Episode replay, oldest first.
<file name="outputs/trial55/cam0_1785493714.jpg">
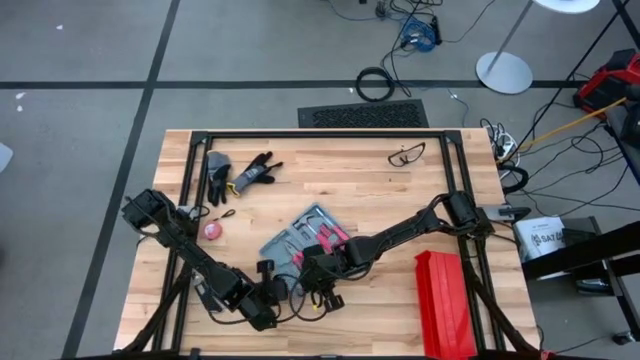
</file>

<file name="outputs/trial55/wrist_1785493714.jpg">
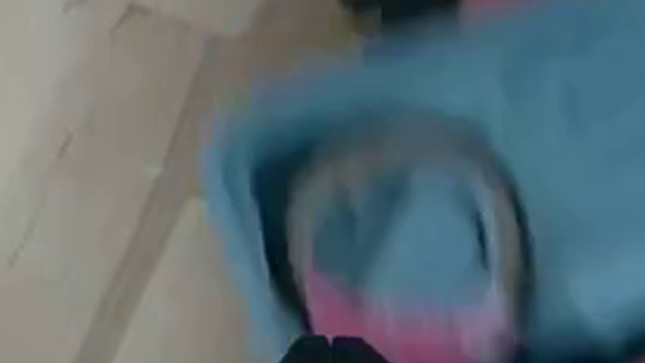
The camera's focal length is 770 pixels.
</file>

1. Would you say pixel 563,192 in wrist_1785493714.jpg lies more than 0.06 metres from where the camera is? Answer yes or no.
Yes.
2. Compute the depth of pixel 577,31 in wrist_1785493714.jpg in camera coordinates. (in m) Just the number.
0.145
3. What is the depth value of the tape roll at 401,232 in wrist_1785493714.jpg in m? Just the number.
0.130
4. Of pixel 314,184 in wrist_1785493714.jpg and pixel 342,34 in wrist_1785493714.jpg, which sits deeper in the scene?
pixel 342,34 in wrist_1785493714.jpg
